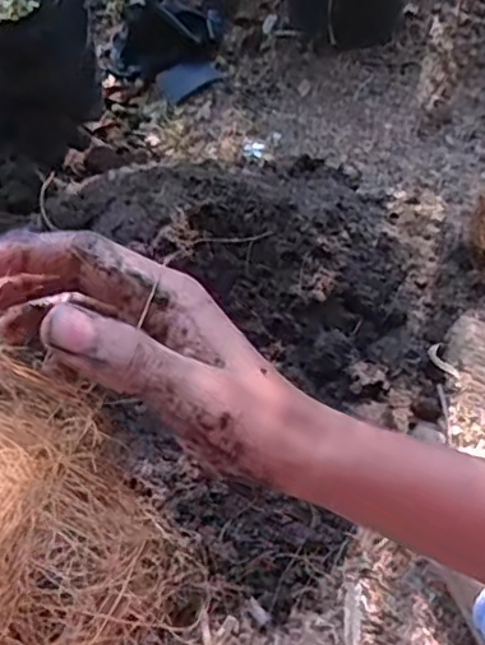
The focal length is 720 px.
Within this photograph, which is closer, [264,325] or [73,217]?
[264,325]

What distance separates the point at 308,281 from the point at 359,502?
0.438 metres

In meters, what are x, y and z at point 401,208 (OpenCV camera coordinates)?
(0.186, -0.132, 0.856)

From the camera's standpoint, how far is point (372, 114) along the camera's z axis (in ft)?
3.249

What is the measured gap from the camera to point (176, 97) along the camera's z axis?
105.0 centimetres

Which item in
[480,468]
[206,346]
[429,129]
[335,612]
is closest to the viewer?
[206,346]

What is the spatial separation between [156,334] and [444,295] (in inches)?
20.12

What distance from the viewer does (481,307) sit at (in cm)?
72.0

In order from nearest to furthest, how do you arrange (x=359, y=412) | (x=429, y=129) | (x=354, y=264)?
(x=359, y=412) < (x=354, y=264) < (x=429, y=129)

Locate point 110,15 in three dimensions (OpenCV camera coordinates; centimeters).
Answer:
(-21.1, -48.7, 119.5)

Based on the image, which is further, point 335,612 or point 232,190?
point 232,190

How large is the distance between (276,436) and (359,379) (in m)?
0.403

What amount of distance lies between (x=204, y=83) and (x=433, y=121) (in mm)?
326

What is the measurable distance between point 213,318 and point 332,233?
49.2 cm

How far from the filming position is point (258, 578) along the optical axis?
0.597m

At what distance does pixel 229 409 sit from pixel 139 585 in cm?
38.7

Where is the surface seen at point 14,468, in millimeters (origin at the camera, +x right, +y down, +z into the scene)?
(-81, 52, 252)

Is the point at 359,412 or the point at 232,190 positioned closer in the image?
the point at 359,412

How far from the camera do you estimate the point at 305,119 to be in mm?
981

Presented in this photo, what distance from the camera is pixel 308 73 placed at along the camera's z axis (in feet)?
3.427

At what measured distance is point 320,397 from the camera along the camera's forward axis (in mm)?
676

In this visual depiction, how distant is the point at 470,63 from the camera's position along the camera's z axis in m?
1.075

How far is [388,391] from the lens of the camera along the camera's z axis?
2.234ft
